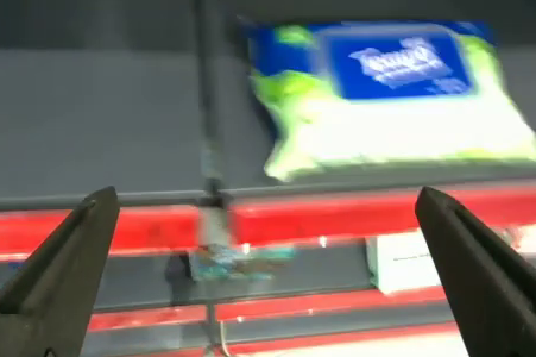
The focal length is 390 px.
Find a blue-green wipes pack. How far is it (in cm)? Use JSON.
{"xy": [397, 96], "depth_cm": 25.8}
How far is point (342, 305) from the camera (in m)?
0.681
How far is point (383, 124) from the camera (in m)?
0.256
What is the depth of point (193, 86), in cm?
30.6
